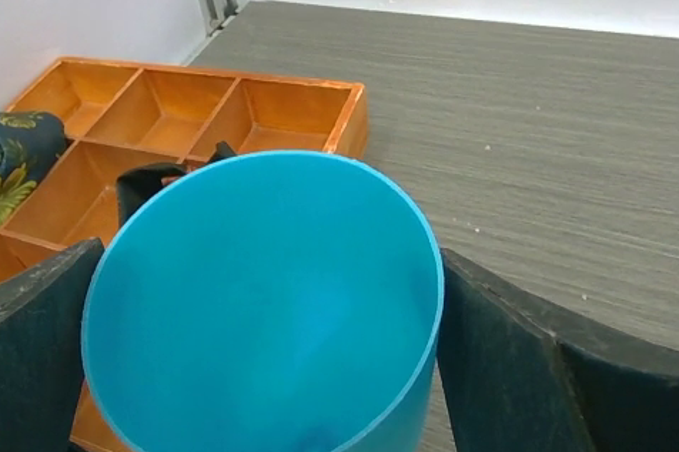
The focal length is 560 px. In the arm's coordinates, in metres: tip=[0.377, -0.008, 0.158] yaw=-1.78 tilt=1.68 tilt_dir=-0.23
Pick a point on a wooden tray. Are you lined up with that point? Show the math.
Wooden tray: at (127, 113)
Going straight down, the gripper lands at: (281, 326)
Offset right in the picture: about -0.123 m
Offset up in the picture: about 0.242 m
Picture right, in the arm's axes = (cos(yaw), sin(yaw)) = (cos(-1.78), sin(-1.78)) = (-0.208, -0.978)
Picture up, in the arm's axes = (-sin(yaw), cos(yaw)) = (0.978, -0.208)
Move = offset right * picture right + offset up * picture up = -0.123 * (-0.208, -0.978) + 0.242 * (0.978, -0.208) = (0.262, 0.070) m
Goal = tip + move = (0.377, -0.008) + (0.262, 0.070) = (0.639, 0.062) m
Distance to move = sqrt(0.262^2 + 0.070^2) = 0.271 m
Lined up (within 0.02 m)? 0.271 >= 0.02, so no
